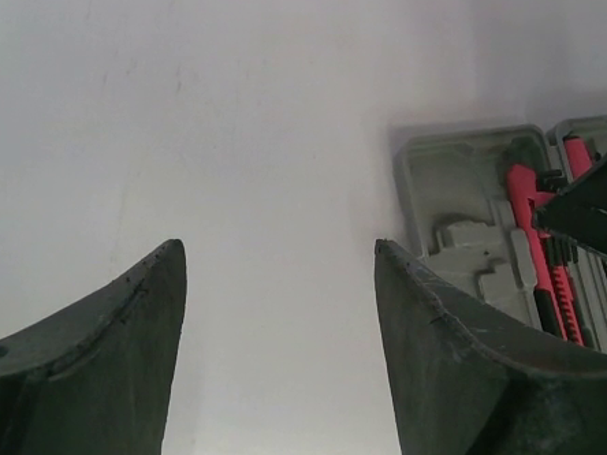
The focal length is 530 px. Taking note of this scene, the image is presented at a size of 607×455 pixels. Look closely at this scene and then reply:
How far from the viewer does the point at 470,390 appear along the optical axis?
7.6 centimetres

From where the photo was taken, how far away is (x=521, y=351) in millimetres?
76

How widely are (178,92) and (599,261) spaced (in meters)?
0.323

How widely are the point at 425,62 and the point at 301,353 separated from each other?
238 millimetres

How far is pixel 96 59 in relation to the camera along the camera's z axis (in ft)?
1.131

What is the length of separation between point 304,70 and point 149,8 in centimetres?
11.7

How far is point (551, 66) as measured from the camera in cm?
43.8

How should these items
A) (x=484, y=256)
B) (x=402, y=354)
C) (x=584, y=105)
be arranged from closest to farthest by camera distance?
1. (x=402, y=354)
2. (x=484, y=256)
3. (x=584, y=105)

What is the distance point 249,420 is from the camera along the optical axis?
339 mm

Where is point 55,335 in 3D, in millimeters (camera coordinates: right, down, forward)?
(-39, 17, 84)

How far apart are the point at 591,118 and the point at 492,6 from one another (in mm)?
121

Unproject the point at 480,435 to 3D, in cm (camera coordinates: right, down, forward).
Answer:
(2.4, 2.8, 7.4)

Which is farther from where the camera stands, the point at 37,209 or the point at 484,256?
the point at 484,256

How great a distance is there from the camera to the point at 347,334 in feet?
1.190

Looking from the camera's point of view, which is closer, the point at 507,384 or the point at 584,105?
the point at 507,384

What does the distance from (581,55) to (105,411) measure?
48.4cm

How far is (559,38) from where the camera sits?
1.458 feet

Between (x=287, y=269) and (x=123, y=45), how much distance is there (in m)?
0.189

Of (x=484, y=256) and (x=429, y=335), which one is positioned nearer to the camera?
(x=429, y=335)

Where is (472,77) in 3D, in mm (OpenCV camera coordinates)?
(134, -119, 417)

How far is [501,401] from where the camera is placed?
6.6cm

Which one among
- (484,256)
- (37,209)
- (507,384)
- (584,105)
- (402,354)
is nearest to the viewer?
(507,384)

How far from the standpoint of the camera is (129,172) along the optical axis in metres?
0.340
